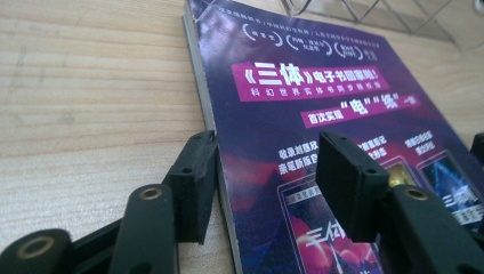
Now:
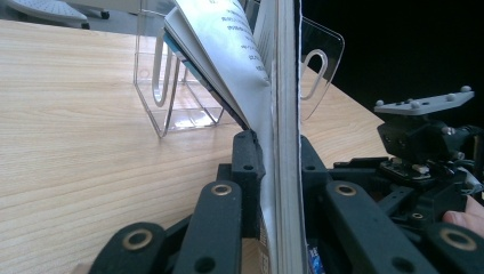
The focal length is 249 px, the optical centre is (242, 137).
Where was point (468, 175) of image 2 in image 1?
out of view
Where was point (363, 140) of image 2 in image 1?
out of view
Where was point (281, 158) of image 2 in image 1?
moved
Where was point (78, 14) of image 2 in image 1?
out of view
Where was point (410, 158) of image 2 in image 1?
out of view
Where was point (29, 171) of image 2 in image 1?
[141, 11]
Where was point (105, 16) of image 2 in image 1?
out of view
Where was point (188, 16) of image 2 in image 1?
out of view
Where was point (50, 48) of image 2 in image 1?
out of view
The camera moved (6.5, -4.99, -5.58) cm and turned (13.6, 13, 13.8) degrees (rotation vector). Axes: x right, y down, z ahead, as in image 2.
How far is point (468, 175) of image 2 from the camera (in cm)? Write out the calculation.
In image 1: out of view, so can't triangulate
Estimated depth ≈ 17.8 cm
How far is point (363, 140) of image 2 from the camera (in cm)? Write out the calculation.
In image 1: out of view, so can't triangulate
Estimated depth ≈ 44.7 cm
